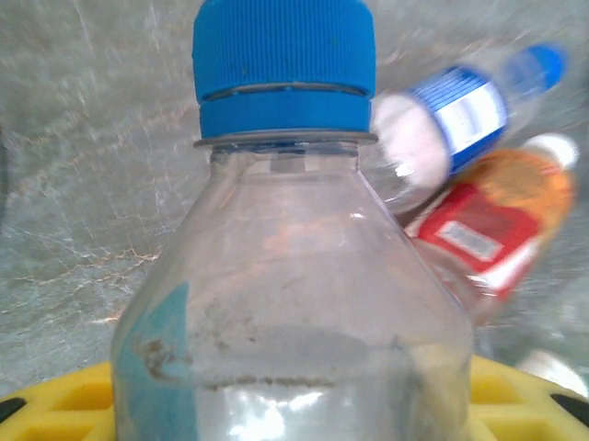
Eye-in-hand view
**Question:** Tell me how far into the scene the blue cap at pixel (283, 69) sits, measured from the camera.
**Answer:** 64 millimetres

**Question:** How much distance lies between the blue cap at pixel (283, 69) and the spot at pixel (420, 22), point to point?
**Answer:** 226 millimetres

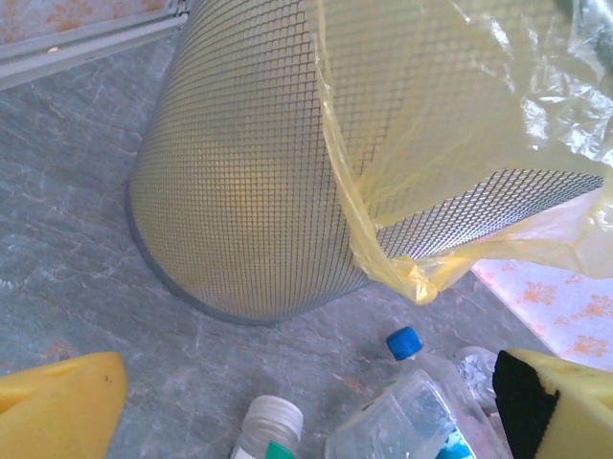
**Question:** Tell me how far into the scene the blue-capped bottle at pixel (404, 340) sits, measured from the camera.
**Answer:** 363 millimetres

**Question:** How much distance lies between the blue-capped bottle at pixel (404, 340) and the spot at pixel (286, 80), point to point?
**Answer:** 296 millimetres

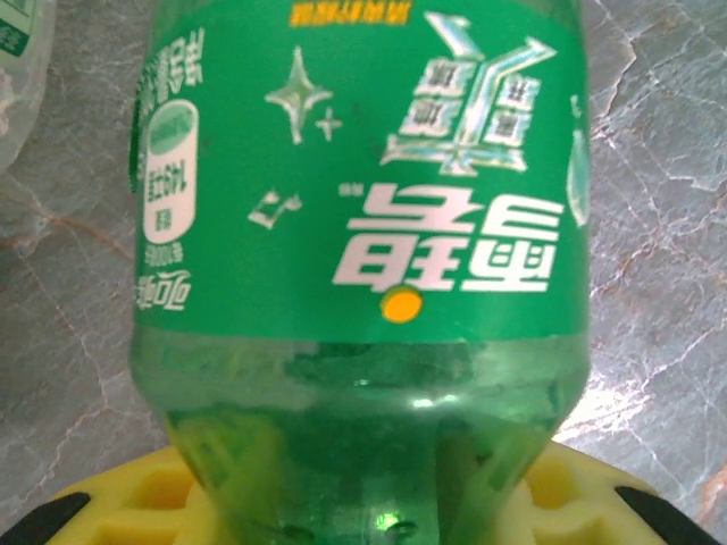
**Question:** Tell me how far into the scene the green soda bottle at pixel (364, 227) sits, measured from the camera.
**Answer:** 53 millimetres

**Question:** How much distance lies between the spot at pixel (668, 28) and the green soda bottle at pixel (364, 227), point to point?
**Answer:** 105 millimetres

